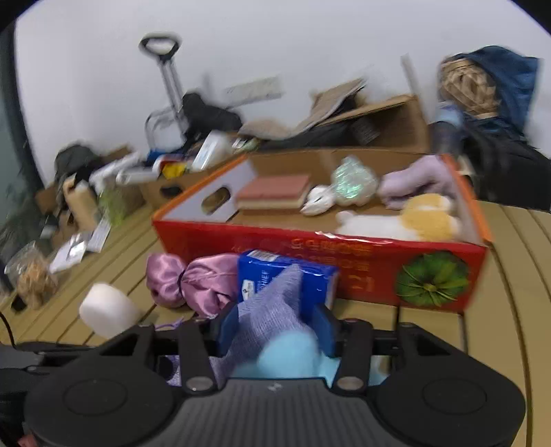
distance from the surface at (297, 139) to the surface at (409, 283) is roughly 357 mm
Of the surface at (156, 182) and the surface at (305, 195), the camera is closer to the surface at (305, 195).
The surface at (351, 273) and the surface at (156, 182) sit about 444 mm from each other.
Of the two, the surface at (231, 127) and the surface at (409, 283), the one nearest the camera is the surface at (409, 283).
